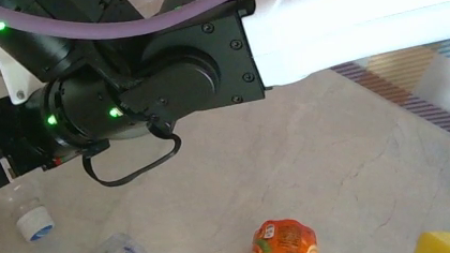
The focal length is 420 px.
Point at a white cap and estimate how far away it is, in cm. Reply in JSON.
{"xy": [35, 223], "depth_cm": 40.4}
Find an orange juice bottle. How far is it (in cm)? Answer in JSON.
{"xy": [285, 246], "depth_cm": 39.0}
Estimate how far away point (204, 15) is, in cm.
22.2
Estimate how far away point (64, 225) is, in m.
0.438
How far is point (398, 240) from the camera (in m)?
0.485
